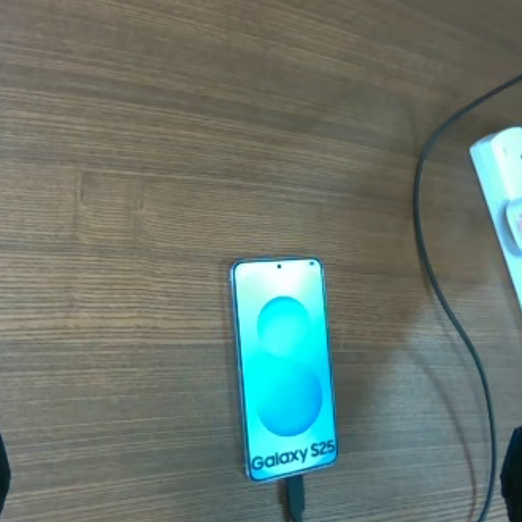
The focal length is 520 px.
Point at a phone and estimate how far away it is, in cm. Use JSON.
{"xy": [280, 300], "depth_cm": 35.4}
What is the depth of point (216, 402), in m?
0.335
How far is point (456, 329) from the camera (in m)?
0.435
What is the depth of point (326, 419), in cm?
36.1
